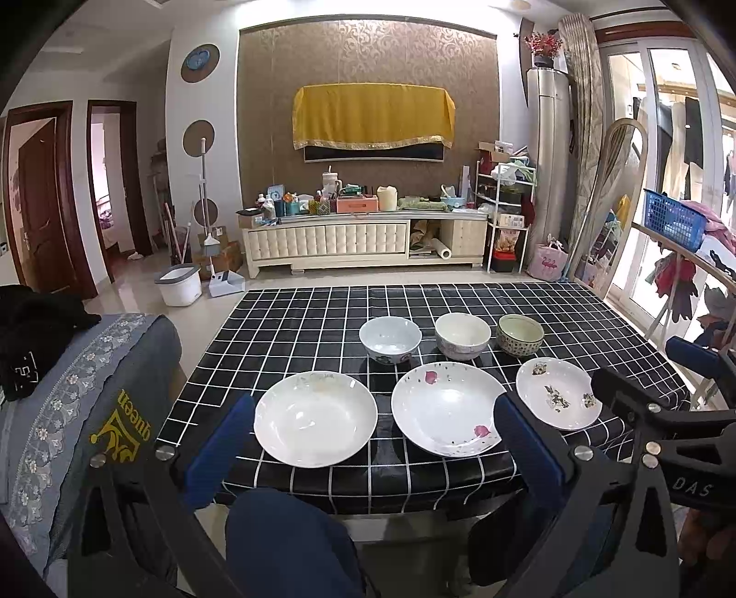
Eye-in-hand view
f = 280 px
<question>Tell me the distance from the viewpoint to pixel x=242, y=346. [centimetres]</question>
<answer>53.8cm</answer>
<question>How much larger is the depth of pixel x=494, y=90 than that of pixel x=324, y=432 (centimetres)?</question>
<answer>118.7cm</answer>
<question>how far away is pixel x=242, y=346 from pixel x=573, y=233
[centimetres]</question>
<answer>224.2cm</answer>
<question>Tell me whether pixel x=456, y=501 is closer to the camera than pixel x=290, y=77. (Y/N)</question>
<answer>Y</answer>
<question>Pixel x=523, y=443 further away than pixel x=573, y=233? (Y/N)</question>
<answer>N</answer>
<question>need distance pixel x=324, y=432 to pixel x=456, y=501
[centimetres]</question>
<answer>21.4cm</answer>
